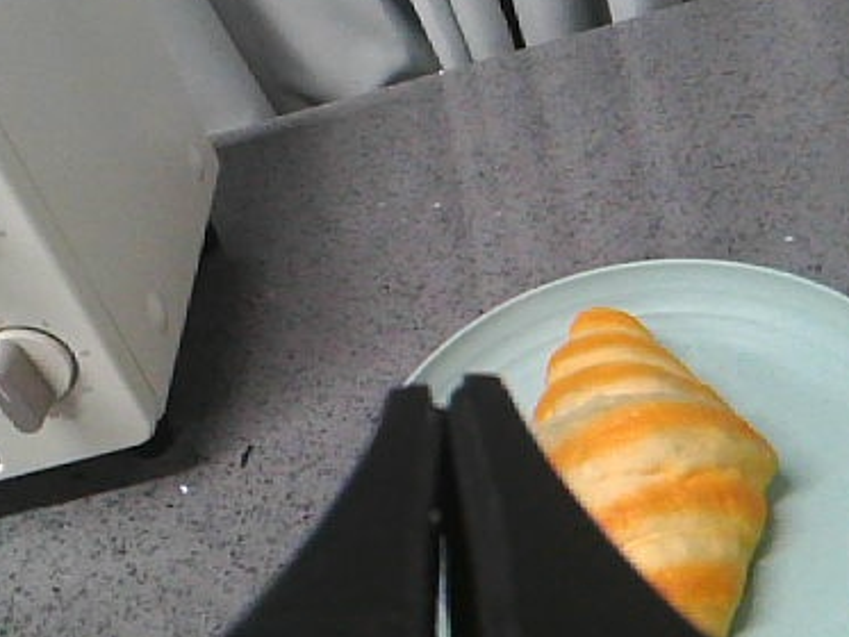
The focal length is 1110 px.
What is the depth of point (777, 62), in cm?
59.8
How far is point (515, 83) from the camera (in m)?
0.659
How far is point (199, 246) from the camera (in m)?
0.533
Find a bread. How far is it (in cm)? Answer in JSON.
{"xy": [665, 467], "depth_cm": 33.5}
